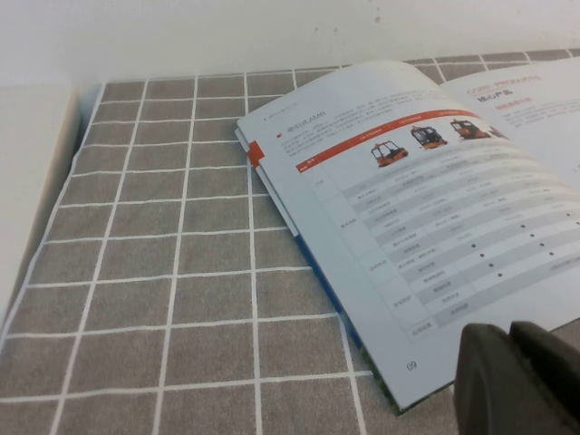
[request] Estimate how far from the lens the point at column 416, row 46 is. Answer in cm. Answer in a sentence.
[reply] It's 57.5 centimetres away.
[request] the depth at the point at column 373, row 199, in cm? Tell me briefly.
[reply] 36.5 centimetres, roughly.
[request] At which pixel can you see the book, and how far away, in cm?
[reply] column 435, row 208, 34.9 centimetres
